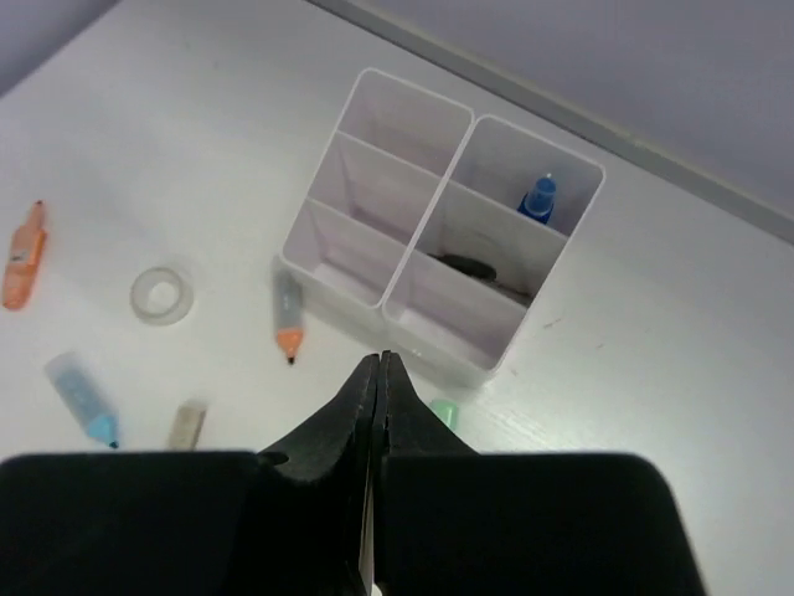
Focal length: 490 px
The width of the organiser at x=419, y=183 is 202 millimeters.
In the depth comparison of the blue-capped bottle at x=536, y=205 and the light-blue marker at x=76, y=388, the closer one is the blue-capped bottle.
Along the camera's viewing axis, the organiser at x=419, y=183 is 374 millimeters out.
